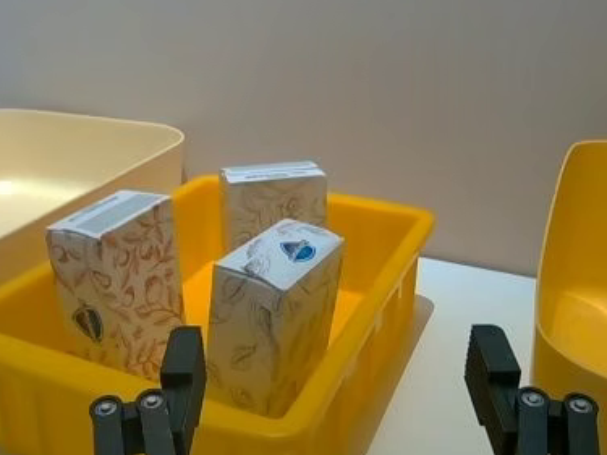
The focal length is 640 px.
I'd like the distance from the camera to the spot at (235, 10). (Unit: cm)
51.3 cm
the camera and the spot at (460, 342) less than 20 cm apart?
nope
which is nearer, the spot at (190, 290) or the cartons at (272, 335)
the cartons at (272, 335)
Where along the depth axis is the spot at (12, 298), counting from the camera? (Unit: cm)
31.3 cm
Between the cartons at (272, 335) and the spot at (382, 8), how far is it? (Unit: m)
0.298 m
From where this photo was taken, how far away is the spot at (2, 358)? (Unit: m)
0.263 m
